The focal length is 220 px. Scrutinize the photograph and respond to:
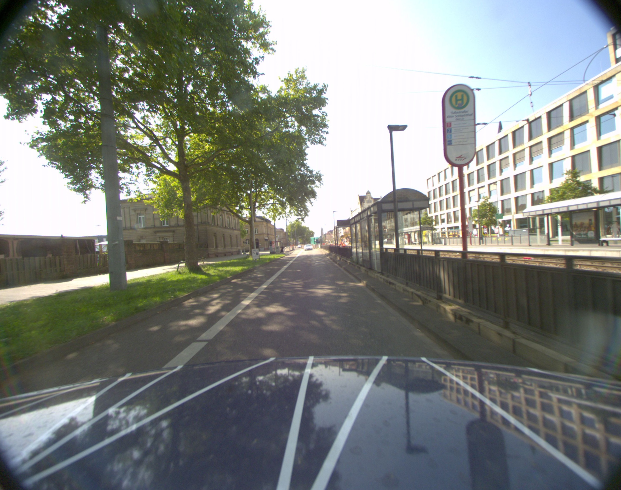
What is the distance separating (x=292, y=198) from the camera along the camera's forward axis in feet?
73.8

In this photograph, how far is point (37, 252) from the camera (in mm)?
13510

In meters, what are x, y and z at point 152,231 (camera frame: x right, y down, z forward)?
(-24.21, -2.51, 33.17)

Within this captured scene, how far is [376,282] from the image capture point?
7676 millimetres

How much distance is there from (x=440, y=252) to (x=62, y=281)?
93.4ft

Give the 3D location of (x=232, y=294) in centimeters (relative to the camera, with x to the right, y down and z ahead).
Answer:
(-272, 162, 750)

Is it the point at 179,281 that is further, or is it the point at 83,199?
the point at 83,199

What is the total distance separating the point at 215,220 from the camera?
36581 mm

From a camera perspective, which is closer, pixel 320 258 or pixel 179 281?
pixel 179 281

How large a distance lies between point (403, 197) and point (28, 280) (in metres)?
19.7

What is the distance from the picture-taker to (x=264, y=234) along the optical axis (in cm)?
7605

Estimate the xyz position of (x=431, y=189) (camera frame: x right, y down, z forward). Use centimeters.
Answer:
(3443, -1673, 6287)

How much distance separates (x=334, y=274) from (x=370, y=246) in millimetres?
3063

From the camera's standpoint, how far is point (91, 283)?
1192cm

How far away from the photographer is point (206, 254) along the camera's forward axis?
32511 millimetres

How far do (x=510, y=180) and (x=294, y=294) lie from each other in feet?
159

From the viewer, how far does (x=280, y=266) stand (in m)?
16.3

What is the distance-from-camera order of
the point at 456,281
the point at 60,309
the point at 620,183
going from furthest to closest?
the point at 620,183, the point at 60,309, the point at 456,281

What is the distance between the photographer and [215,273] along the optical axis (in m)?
12.8

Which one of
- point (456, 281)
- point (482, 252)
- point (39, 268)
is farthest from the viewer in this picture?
point (482, 252)

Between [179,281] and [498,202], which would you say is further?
[498,202]

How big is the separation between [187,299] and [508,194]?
51924mm

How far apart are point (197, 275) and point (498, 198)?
51.3 m
